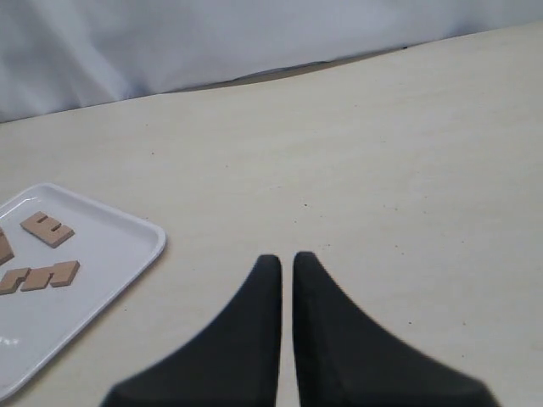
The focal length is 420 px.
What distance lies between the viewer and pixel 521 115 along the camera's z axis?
0.453 m

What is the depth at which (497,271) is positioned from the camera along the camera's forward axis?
0.305m

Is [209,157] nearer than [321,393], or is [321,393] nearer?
[321,393]

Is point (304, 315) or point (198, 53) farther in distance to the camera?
point (198, 53)

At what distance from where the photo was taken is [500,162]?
0.400 meters

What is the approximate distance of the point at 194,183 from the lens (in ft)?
1.574

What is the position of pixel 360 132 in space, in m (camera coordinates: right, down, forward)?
(0.106, -0.064, 0.494)

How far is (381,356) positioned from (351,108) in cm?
50.5

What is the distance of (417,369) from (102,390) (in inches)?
11.72

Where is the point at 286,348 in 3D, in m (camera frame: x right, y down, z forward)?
(0.011, 0.113, 0.295)

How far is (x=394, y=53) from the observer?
2.143 ft

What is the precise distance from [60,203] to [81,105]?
0.299 metres

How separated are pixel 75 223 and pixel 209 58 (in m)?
0.330

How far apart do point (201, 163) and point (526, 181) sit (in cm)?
34.1

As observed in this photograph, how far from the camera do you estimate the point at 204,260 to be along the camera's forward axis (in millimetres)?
377

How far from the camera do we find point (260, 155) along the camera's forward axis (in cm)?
49.9

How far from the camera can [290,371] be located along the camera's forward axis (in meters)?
0.280

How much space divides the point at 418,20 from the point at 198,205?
1.422ft

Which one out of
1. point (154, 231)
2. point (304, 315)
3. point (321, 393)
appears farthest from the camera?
point (154, 231)

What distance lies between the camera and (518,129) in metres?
0.435

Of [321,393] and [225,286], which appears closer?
[321,393]

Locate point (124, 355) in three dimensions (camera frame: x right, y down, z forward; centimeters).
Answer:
(-10.9, 12.6, 31.4)

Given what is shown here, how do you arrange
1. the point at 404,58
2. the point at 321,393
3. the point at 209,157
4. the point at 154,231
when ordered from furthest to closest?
the point at 404,58, the point at 209,157, the point at 154,231, the point at 321,393
